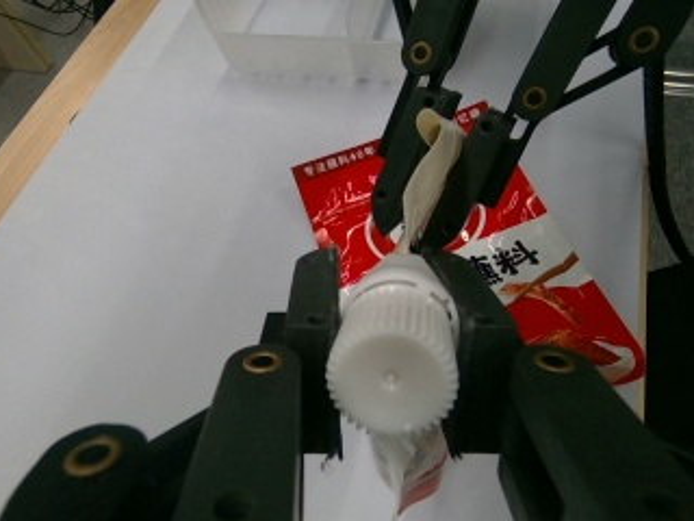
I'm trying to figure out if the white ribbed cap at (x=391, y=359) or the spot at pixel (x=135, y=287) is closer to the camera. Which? the white ribbed cap at (x=391, y=359)
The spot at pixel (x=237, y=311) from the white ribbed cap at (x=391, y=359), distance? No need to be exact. approximately 0.27 m
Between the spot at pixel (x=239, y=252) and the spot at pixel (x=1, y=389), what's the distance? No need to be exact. approximately 0.19 m
